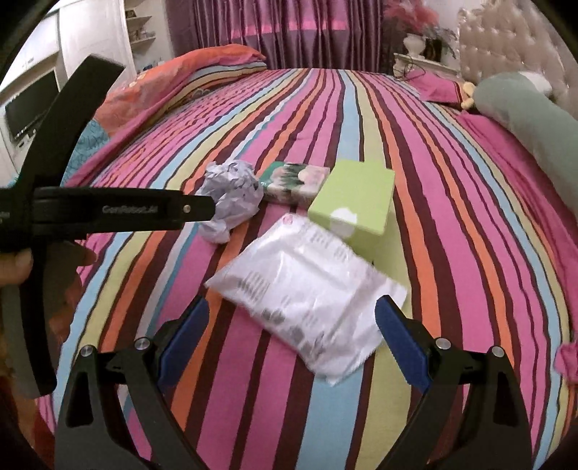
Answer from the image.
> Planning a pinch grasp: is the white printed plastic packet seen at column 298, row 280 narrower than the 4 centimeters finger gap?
Nope.
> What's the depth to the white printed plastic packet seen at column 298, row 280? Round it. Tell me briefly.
14 centimeters.
